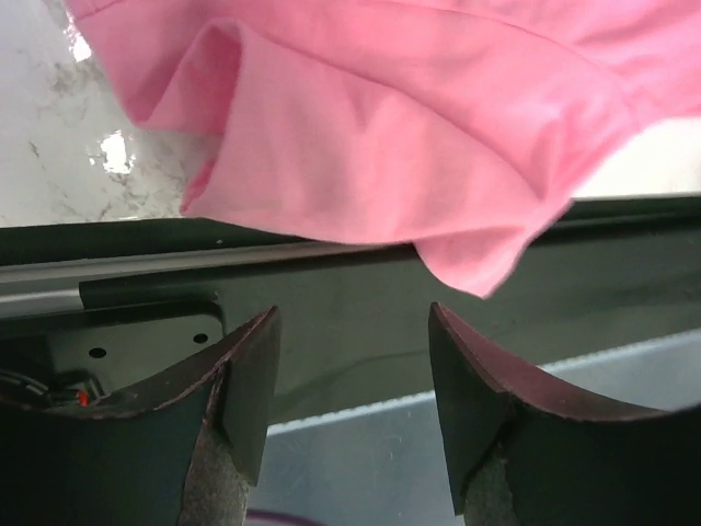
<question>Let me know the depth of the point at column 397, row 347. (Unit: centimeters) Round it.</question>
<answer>About 25 cm.</answer>
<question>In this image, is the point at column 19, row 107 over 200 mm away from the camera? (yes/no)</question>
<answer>No.</answer>
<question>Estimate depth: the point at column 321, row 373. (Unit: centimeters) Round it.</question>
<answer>About 24 cm.</answer>
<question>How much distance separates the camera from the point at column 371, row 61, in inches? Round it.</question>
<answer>About 6 in.</answer>
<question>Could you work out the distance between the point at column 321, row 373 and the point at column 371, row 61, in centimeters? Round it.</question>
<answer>About 16 cm.</answer>
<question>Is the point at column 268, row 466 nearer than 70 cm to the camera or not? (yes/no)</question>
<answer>Yes.</answer>
